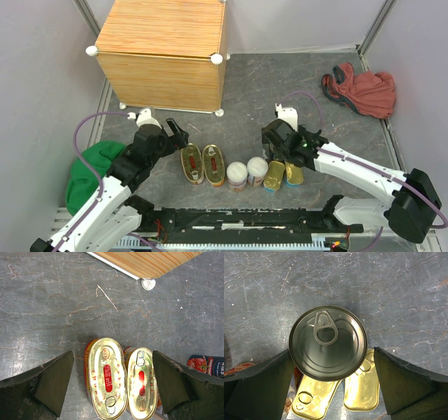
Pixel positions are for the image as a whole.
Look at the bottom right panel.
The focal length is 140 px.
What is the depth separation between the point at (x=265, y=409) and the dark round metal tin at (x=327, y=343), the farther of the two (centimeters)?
4.6 centimeters.
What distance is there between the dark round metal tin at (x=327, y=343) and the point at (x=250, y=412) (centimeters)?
7.7 centimeters.
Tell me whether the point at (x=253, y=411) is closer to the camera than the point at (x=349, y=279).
Yep.
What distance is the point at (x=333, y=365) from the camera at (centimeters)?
13.5 centimeters.
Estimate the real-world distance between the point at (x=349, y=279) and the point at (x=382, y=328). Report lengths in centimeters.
9.9 centimeters.
